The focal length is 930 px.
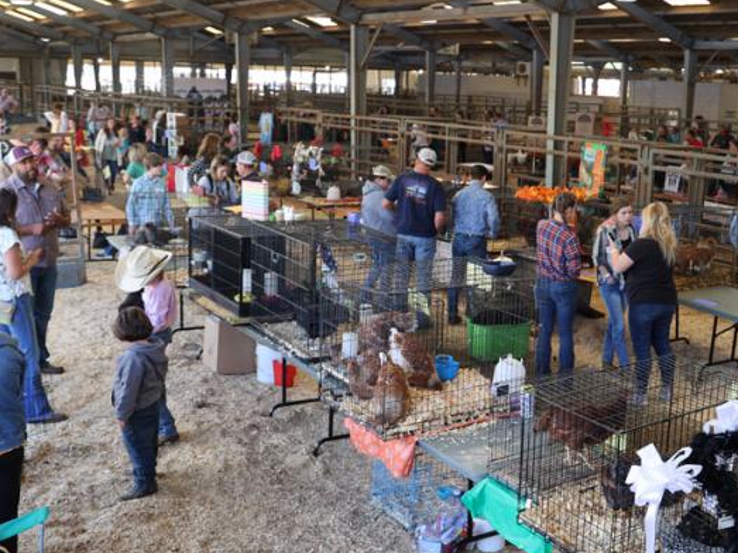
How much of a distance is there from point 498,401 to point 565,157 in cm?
784

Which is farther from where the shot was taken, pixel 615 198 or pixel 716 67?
pixel 716 67

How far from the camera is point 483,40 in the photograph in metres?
27.4

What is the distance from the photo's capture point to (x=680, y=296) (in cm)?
883

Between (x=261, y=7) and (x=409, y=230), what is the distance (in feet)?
51.4

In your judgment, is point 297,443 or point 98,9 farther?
point 98,9

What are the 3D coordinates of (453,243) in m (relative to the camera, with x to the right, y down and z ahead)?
(0.88, -0.34, 9.56)

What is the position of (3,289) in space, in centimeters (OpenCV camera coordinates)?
(-259, 10, 703)

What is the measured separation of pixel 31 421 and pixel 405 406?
3405 mm

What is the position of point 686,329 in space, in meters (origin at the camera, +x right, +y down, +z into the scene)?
(3.61, 0.60, 10.28)

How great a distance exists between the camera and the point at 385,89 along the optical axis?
46.5m

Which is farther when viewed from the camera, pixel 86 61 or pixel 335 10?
pixel 86 61

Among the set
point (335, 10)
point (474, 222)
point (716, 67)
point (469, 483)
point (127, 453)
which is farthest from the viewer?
point (716, 67)

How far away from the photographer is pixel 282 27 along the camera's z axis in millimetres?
30851

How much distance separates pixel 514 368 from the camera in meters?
5.77

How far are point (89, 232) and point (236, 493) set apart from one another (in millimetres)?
9574

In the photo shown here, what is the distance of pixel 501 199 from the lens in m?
13.0

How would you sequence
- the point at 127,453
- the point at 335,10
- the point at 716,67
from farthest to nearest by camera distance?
the point at 716,67
the point at 335,10
the point at 127,453

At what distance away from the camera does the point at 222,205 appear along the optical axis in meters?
11.3

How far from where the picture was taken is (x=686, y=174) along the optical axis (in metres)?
10.1

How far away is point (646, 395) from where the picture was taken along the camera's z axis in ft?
18.3

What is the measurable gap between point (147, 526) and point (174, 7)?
22.3 m

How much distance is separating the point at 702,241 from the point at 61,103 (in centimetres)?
2832
